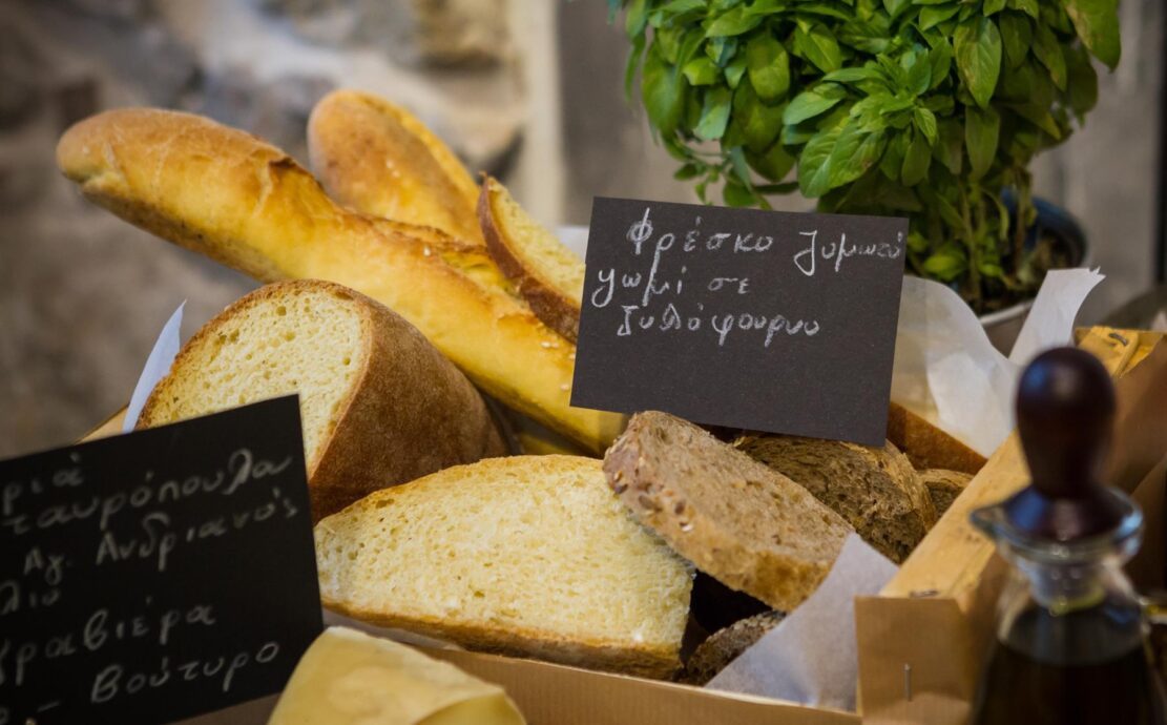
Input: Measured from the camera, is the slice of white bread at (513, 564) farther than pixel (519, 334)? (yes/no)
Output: No
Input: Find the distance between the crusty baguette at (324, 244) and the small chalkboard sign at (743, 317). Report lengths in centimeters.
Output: approx 20.8 centimeters
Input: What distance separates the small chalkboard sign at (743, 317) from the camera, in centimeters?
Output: 64.2 centimeters or so.
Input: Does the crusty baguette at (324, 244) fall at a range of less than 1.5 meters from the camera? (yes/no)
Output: Yes
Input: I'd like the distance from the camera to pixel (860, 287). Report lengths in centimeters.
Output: Around 63.4 centimeters.
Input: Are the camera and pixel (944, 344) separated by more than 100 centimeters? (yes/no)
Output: No
